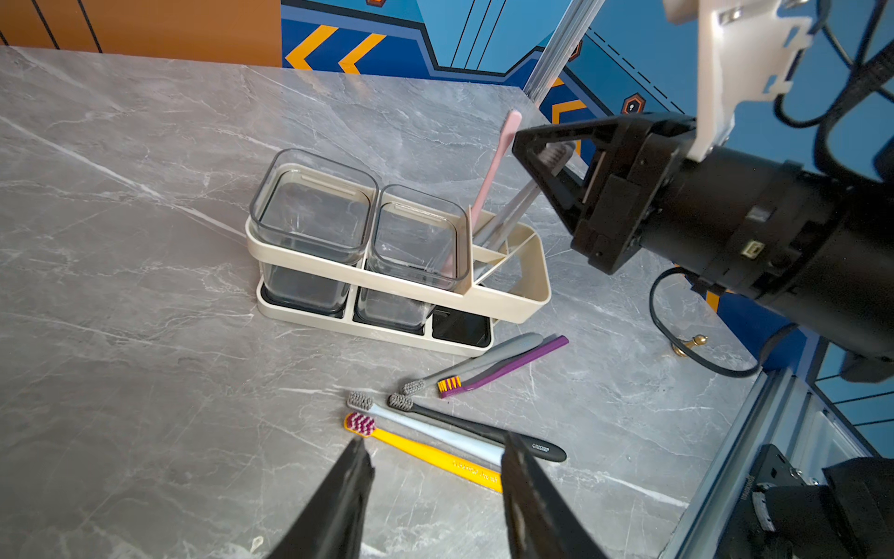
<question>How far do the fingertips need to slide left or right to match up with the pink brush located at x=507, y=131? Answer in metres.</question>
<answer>Right 0.051 metres</answer>
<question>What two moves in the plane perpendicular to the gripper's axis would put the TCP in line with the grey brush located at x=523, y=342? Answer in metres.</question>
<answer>Right 0.097 metres, then down 0.138 metres</answer>
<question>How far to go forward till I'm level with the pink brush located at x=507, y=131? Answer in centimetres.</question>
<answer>18.6 centimetres</answer>
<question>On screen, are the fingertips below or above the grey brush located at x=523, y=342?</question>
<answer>Below</answer>
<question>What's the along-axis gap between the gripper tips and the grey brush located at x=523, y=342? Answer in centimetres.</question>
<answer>22.3 centimetres</answer>
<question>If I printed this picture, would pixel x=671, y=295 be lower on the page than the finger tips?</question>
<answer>No</answer>
